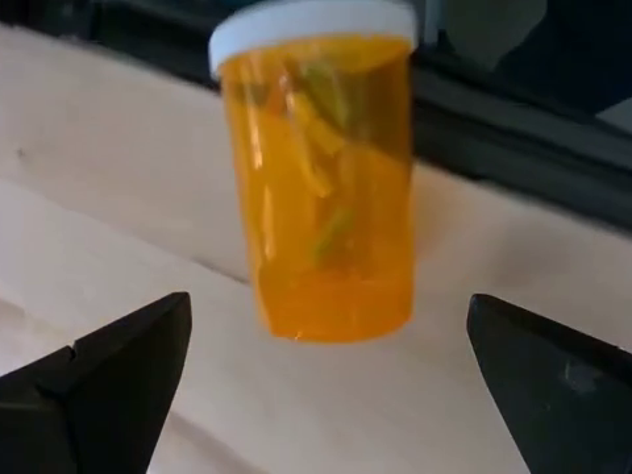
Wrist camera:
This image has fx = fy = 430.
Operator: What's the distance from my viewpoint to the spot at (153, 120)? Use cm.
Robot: roughly 13.2 centimetres
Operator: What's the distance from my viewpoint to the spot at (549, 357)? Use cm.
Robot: roughly 7.9 centimetres
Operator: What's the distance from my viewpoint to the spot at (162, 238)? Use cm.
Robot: roughly 13.7 centimetres
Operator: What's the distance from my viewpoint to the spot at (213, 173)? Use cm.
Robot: roughly 13.0 centimetres
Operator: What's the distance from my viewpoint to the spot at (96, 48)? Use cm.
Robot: roughly 13.2 centimetres
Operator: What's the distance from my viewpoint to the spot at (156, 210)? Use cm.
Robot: roughly 13.6 centimetres
